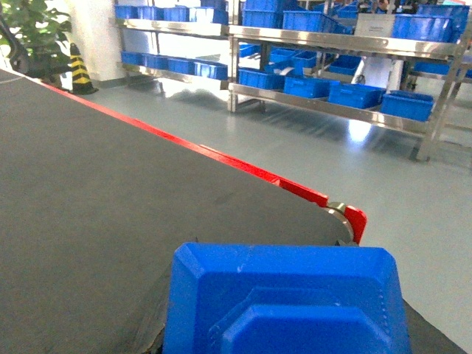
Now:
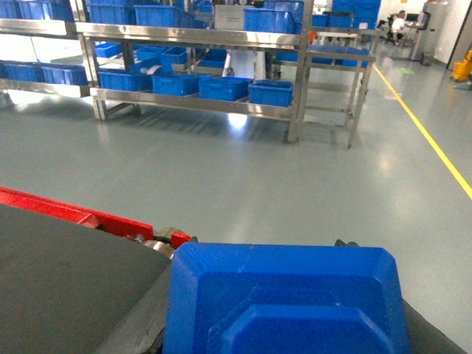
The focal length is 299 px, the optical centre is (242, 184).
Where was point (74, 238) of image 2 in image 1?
[271, 192]
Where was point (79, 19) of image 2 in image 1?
[232, 22]
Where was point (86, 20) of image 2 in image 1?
[239, 23]
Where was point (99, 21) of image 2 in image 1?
[250, 25]
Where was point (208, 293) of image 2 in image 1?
on the gripper
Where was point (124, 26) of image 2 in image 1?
[271, 30]
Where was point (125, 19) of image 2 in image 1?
[272, 23]
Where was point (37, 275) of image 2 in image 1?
[251, 211]
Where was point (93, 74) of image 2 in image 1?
[233, 71]
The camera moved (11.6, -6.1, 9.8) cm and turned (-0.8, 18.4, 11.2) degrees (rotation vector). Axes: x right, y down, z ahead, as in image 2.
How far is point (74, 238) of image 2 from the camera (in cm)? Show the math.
Match in image 1: (271, 192)
Lens distortion: small
Corrected for the turn = (271, 192) rotated by (0.8, -18.4, -11.2) degrees = (175, 192)
Disparity in x = 175 − 74 = 101 px
Pixels from centre = 175 − 242 = -67 px
Depth = (focal length × move right − pixels from centre × move ahead) ÷ disparity = (299 × 11.6 − (-67) × 9.8) ÷ 101 = (3468.4 − (-656.6)) ÷ 101 = 4125 ÷ 101 = 40.8 cm
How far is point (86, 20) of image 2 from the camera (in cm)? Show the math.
Match in image 1: (239, 23)
Lens distortion: small
Corrected for the turn = (239, 23) rotated by (0.8, -18.4, -11.2) degrees = (104, 19)
Disparity in x = 104 − 86 = 18 px
Pixels from centre = 104 − 242 = -138 px
Depth = (focal length × move right − pixels from centre × move ahead) ÷ disparity = (299 × 11.6 − (-138) × 9.8) ÷ 18 = (3468.4 − (-1352.4)) ÷ 18 = 4820.8 ÷ 18 = 267.8 cm
